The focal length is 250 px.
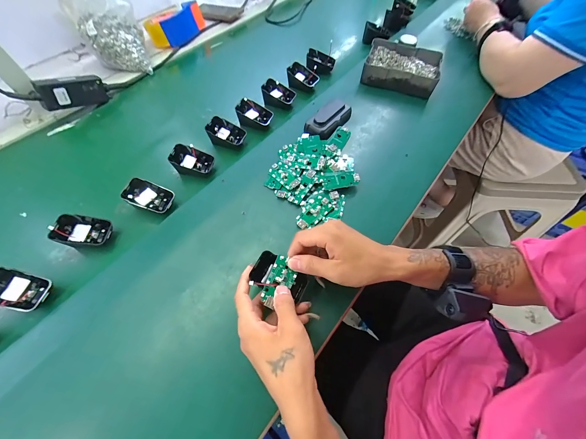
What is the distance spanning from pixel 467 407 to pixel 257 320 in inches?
12.35

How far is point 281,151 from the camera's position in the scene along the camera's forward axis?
1.522 ft

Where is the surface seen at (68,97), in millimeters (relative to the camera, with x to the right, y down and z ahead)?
(-459, -249, 516)

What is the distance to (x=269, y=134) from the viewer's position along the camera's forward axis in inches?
20.27

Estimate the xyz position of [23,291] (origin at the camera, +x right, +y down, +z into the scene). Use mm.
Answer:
(-357, 96, 334)

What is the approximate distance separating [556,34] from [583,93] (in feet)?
0.51

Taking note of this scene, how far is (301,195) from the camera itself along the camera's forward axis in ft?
1.35

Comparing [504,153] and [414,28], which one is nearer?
[504,153]

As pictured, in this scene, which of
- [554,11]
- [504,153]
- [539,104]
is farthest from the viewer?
[504,153]

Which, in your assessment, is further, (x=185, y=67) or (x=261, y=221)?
(x=185, y=67)

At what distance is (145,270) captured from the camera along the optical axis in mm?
355

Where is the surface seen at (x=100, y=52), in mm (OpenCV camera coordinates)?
(-447, -389, 589)

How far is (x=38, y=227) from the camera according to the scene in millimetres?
655

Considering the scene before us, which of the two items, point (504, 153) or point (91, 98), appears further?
point (504, 153)

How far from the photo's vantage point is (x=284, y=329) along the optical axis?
0.26 m

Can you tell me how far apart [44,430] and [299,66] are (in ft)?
2.34

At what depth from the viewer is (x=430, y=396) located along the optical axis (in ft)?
1.25

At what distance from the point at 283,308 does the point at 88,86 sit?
625mm

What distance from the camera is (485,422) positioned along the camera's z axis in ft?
1.05

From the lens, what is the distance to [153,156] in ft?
2.29

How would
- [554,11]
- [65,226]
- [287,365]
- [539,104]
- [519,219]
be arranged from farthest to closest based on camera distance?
1. [519,219]
2. [539,104]
3. [554,11]
4. [65,226]
5. [287,365]

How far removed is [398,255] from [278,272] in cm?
14.5

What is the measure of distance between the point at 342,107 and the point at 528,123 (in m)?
0.51
